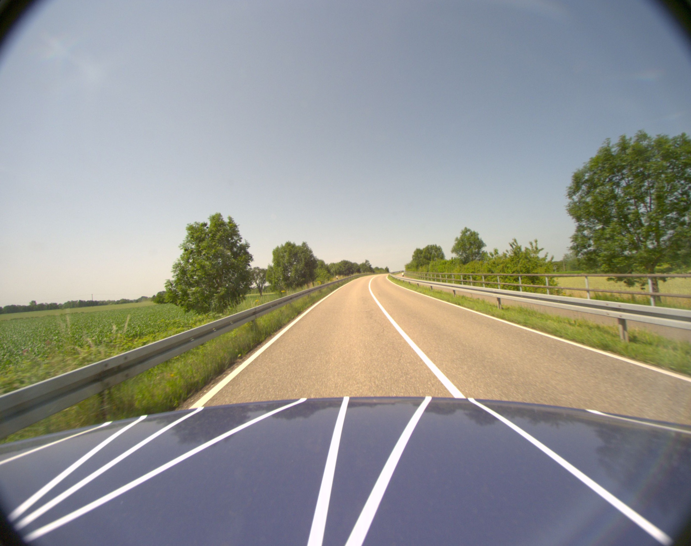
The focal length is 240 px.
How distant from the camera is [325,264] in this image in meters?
43.1

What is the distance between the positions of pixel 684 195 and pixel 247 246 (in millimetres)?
17830

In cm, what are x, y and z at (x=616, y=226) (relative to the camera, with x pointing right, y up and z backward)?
(973, 176, -875)

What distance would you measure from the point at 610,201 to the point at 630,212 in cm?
77

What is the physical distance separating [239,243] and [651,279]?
724 inches

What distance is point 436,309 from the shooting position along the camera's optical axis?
971cm

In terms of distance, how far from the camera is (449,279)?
2703 cm

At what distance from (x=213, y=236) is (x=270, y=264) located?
15550 mm

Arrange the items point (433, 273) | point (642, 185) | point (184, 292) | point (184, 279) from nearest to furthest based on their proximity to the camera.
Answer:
point (642, 185)
point (184, 292)
point (184, 279)
point (433, 273)

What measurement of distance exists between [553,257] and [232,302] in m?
18.5

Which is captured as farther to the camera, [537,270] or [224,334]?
[537,270]

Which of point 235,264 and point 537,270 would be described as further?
point 537,270

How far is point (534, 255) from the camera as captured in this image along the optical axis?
52.3ft

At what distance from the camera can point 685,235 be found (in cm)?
768

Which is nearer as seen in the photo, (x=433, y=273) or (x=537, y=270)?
(x=537, y=270)

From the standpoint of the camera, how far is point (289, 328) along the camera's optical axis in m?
7.66

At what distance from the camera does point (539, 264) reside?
15.8 m

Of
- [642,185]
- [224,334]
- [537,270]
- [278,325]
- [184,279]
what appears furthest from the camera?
[537,270]

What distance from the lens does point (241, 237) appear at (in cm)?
1422

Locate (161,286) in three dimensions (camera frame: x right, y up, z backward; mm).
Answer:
(-8955, -548, -11736)

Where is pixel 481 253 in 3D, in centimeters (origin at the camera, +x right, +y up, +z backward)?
(1332, 224, -2398)

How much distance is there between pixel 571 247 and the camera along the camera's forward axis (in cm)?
1105

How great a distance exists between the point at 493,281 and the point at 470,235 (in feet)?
22.9
